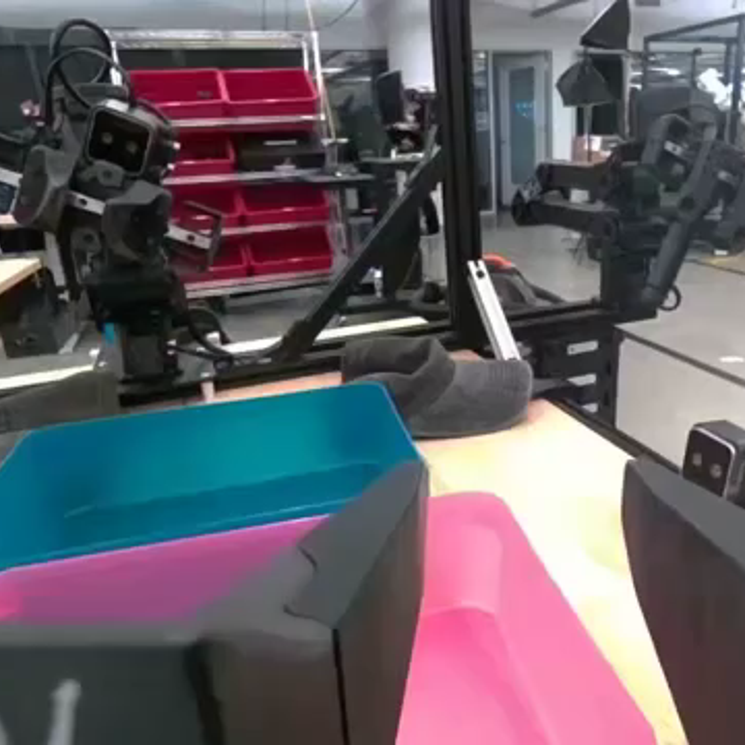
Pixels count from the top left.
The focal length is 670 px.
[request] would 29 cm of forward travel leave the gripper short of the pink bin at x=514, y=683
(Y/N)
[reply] N
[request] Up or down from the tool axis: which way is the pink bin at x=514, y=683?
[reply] down
